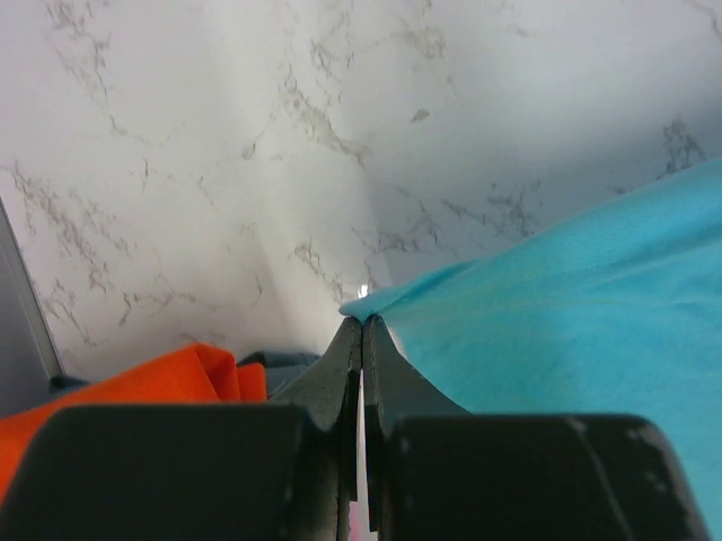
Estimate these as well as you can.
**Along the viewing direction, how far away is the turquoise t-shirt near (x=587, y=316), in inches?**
10.3 in

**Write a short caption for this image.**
A black gripper pinches a turquoise cloth over a marbled white surface.

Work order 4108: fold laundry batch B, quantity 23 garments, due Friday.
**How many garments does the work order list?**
The work order lists 23 garments.

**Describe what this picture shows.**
A dark two-fingered gripper holds the edge of a turquoise cloth above a white marble-patterned surface, with orange and dark fabric at the lower left.

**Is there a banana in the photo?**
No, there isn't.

